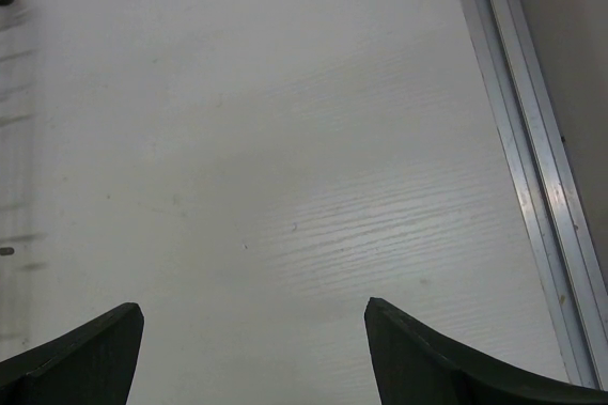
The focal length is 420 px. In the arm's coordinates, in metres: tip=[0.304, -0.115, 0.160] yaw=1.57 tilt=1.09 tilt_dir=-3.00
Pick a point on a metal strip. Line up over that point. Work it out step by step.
Metal strip: pixel (571, 278)
Spot straight below the gripper: (316, 324)
Gap right in the picture ≈ 0.160 m
Gap up in the picture ≈ 0.026 m
Picture right, in the arm's axes = (cos(yaw), sin(yaw)) = (cos(1.57), sin(1.57)) = (0.001, 1.000)
Picture up, in the arm's axes = (-sin(yaw), cos(yaw)) = (-1.000, 0.001)
Move = gap right * picture right + gap up * picture up = 0.160 * (0.001, 1.000) + 0.026 * (-1.000, 0.001) = (-0.026, 0.160) m
Goal = tip + move = (0.304, -0.115) + (-0.026, 0.160) = (0.278, 0.045) m
Length of the move = sqrt((-0.026)^2 + 0.160^2) = 0.162 m
Lined up already (within 0.02 m)? 0.162 >= 0.02, so no
